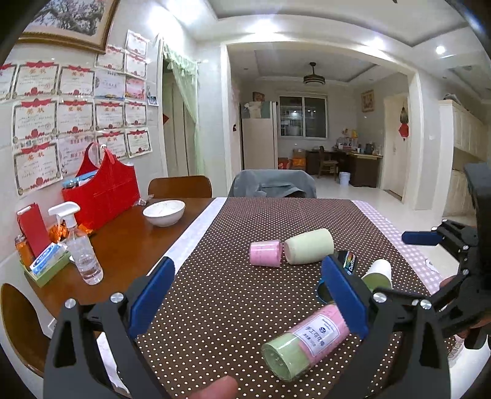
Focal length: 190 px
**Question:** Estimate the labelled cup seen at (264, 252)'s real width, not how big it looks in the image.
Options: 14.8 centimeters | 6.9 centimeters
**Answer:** 6.9 centimeters

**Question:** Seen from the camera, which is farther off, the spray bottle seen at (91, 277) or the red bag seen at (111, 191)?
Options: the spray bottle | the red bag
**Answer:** the red bag

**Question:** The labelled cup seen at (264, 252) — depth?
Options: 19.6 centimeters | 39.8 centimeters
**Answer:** 39.8 centimeters

